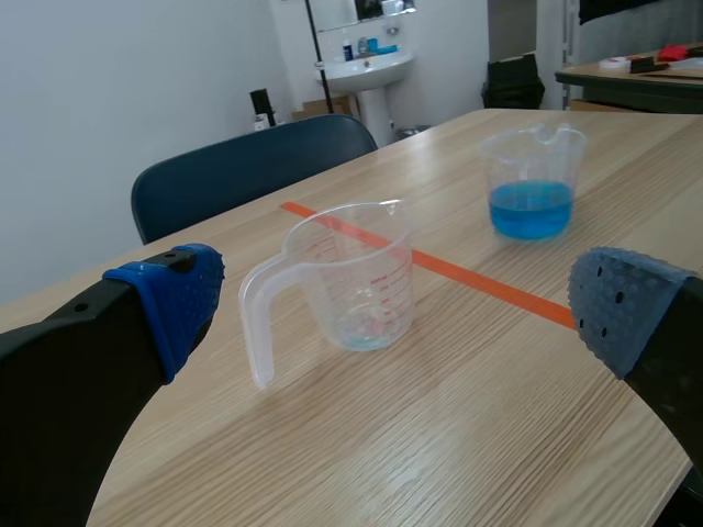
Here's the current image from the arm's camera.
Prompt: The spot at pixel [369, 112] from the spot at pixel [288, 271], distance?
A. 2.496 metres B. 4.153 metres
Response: A

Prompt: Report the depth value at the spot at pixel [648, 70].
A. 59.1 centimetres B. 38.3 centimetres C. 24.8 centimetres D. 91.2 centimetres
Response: D

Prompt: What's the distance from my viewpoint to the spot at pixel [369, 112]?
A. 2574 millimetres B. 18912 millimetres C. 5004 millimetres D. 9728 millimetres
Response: A

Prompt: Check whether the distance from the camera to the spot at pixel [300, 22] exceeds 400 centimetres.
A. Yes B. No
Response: B

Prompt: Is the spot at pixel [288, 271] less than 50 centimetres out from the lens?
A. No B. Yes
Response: B

